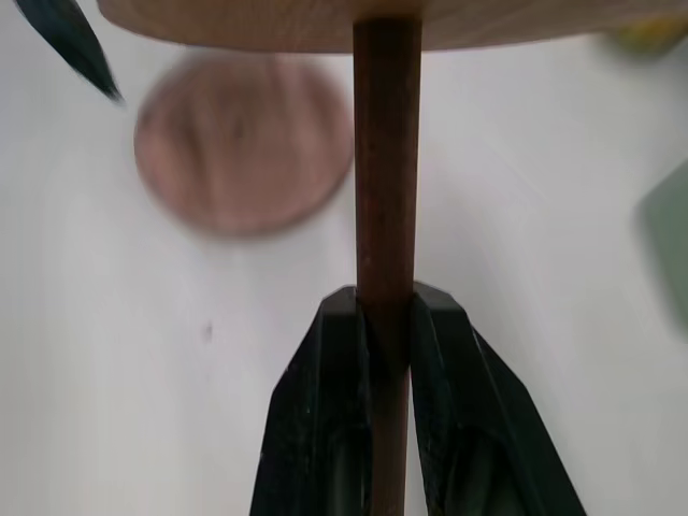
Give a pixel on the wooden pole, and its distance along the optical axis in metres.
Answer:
[387,160], 0.084 metres

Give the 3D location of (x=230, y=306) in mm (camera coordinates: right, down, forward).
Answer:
(-64, 29, 251)

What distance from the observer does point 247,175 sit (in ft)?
0.851

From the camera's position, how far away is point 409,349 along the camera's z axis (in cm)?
8.9

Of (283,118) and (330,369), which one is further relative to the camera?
(283,118)

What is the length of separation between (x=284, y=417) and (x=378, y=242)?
3.8cm

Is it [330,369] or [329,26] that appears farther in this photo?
[329,26]

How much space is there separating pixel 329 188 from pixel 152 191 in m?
0.110

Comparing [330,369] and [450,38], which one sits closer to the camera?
[330,369]

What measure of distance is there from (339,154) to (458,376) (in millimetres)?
216

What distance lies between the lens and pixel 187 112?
0.263 metres

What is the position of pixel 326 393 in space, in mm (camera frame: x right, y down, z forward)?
(-2, 20, 63)

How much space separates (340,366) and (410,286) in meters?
0.027

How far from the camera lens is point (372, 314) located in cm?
8.8

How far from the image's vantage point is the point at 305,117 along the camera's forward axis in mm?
265

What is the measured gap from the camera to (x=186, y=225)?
26.1cm

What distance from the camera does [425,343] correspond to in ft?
0.251

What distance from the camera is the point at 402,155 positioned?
84 mm
